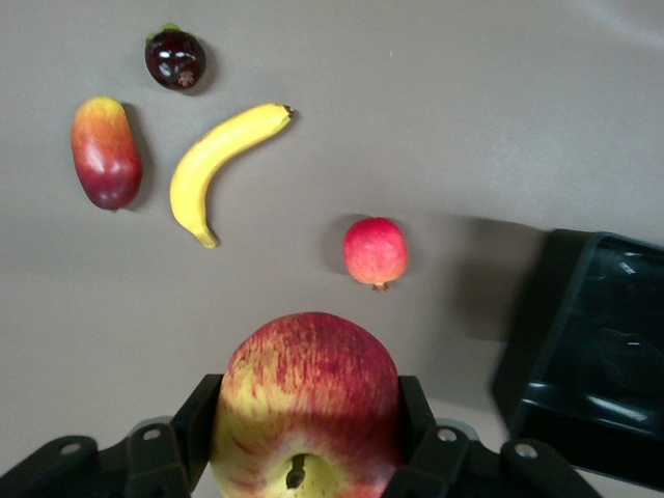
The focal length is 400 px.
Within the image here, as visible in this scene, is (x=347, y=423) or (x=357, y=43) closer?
(x=347, y=423)

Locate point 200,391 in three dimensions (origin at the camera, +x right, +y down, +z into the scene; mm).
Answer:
(-47, 48, 139)

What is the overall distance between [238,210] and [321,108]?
0.517 ft

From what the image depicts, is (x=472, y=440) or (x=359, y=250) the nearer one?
(x=472, y=440)

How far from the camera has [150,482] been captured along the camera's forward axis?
8.5 centimetres

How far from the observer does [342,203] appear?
496 mm

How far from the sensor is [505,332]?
0.54 metres

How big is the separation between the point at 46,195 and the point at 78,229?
0.05 m

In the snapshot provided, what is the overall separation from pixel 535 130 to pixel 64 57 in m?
0.55

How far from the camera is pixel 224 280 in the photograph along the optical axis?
515mm

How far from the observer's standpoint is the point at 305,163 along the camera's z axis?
48.4 cm

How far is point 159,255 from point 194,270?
1.85 inches

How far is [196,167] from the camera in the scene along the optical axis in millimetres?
444

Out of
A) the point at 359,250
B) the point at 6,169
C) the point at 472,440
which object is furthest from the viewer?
the point at 6,169

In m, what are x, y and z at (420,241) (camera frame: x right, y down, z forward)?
(0.108, -0.016, 0.509)

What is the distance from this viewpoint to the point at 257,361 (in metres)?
0.14

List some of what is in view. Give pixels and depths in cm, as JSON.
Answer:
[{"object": "apple", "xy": [308, 406], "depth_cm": 12.7}]

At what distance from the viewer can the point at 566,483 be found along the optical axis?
0.300ft
